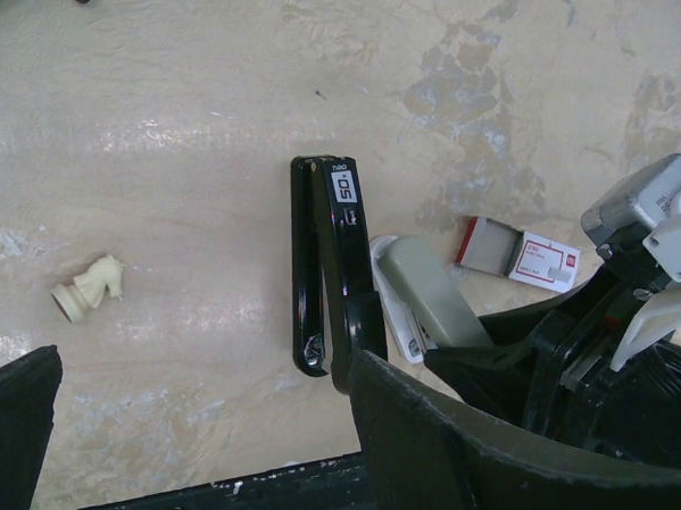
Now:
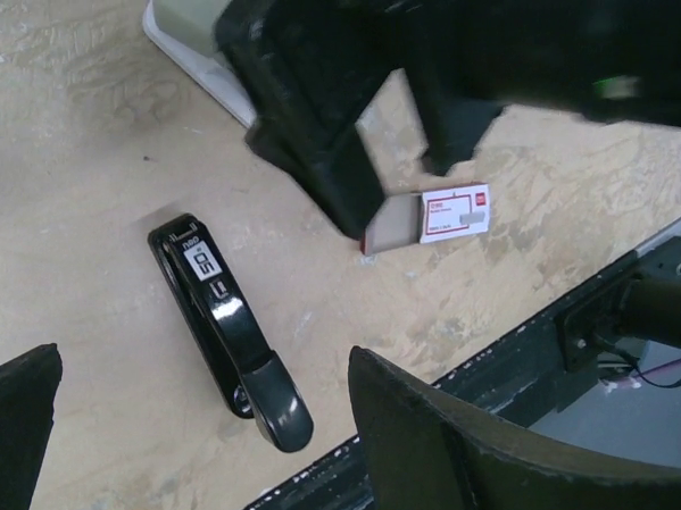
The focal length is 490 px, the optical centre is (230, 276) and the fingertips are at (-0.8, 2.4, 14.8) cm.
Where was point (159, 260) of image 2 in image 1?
[295, 183]
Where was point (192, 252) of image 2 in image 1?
[338, 176]
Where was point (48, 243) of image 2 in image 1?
[214, 125]
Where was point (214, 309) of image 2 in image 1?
[338, 231]
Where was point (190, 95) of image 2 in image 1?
[371, 58]
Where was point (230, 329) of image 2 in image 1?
[347, 255]
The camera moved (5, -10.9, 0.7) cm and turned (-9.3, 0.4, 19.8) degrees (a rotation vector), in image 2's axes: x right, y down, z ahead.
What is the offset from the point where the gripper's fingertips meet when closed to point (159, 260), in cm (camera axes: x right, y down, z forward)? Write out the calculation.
Same point in image 1: (295, 183)
Lens distortion: small
With the camera's turn undone = (295, 183) rotated by (9.3, -0.4, -19.8) degrees = (244, 82)
Disparity in y = 82 - 260 = -178 px
Pixels from centre = 82 - 276 = -194 px
Depth = (focal length × move down - pixels from centre × move ahead) / disparity = (490 × (-10.9) - (-194) × 0.7) / (-178) = (-5341 - (-135.8)) / (-178) = -5205.2 / (-178) = 29.2 cm
Right of the camera = (x - centre x) × depth / focal length = (159 - 230) × 29.2 / 490 = -4.2 cm
Down from the camera = (y - centre y) × depth / focal length = (260 - 276) × 29.2 / 490 = -1.0 cm
Offset = (right, down, depth) - fingertips = (-4.2, -1.0, 29.2) - (-0.8, 2.4, 14.8) = (-3.4, -3.4, 14.4) cm
Between the fingers? no
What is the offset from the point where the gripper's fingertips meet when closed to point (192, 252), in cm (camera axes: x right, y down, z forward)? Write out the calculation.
Same point in image 1: (338, 176)
Lens distortion: small
With the camera's turn undone = (338, 176) rotated by (9.3, -0.4, -19.8) degrees = (284, 59)
Disparity in y = 59 - 252 = -193 px
Pixels from centre = 59 - 276 = -217 px
Depth = (focal length × move down - pixels from centre × move ahead) / disparity = (490 × (-10.9) - (-217) × 0.7) / (-193) = (-5341 - (-151.9)) / (-193) = -5189.1 / (-193) = 26.9 cm
Right of the camera = (x - centre x) × depth / focal length = (192 - 230) × 26.9 / 490 = -2.1 cm
Down from the camera = (y - centre y) × depth / focal length = (252 - 276) × 26.9 / 490 = -1.3 cm
Offset = (right, down, depth) - fingertips = (-2.1, -1.3, 26.9) - (-0.8, 2.4, 14.8) = (-1.3, -3.7, 12.1) cm
Between the fingers? no
